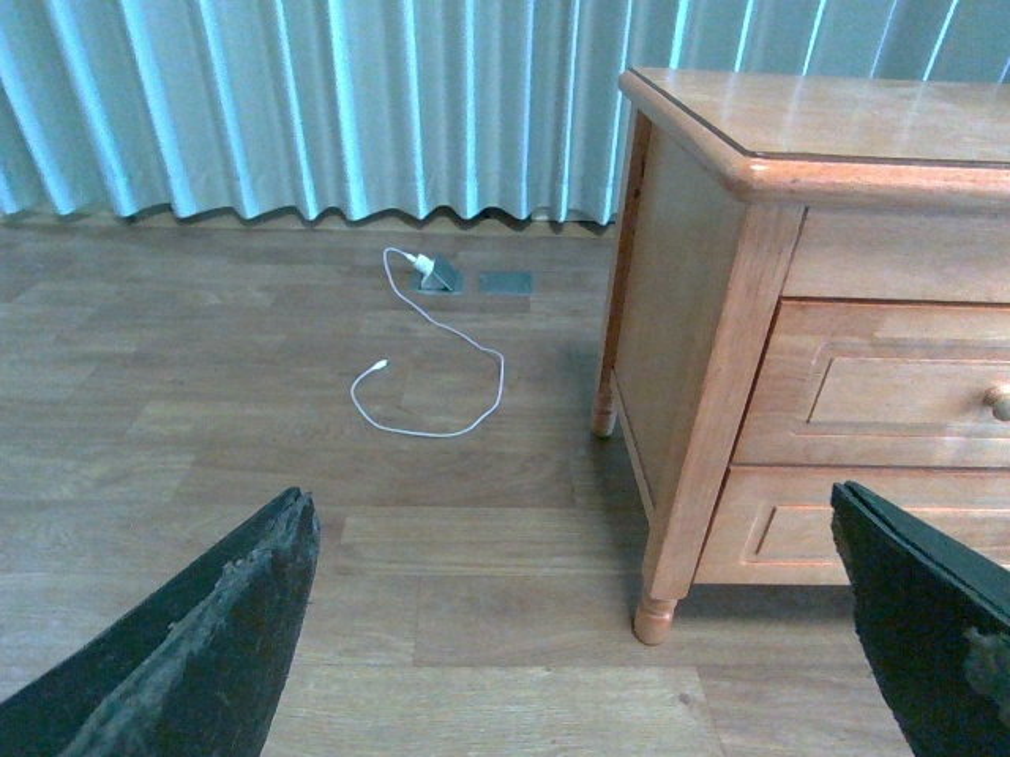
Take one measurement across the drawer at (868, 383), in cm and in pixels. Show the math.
Physical size ≈ 18.4 cm
Opposite edges: (757, 382), (996, 386)
Size in pixels = √((996 − 757)² + (386 − 382)²) = 239 px
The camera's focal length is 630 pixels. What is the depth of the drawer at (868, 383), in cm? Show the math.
Depth = focal length × physical size / size in pixels = 630 × 18.4 / 239 = 48.5 cm
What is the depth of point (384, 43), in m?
1.563
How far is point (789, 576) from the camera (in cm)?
59.7
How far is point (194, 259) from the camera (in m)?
1.616
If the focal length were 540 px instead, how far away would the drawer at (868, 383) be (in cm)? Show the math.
Depth = focal length × physical size / size in pixels = 540 × 18.4 / 239 = 41.6 cm
